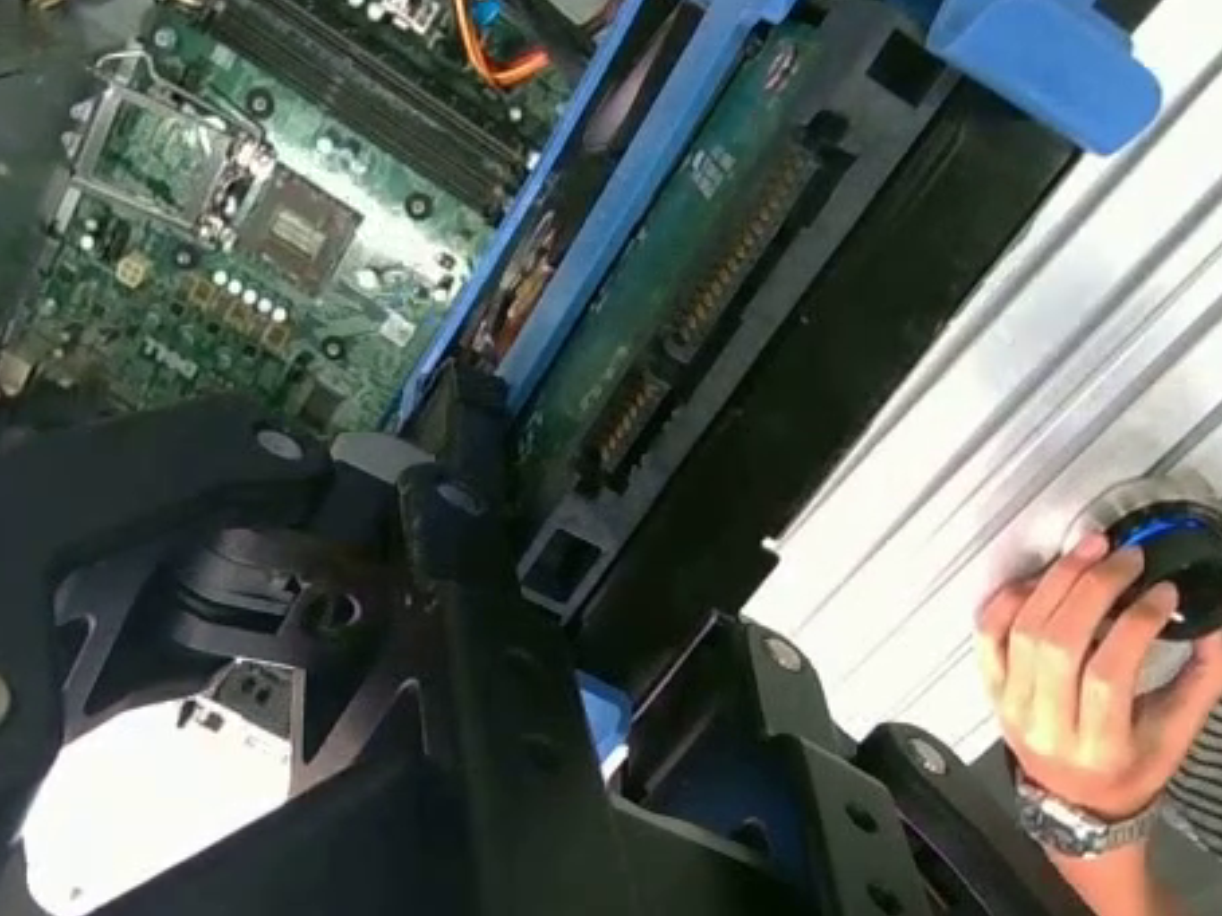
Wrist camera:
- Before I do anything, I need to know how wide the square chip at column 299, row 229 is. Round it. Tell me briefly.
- About 4cm, judging by the image.
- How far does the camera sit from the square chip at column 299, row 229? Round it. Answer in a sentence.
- It's roughly 45cm from the lens.
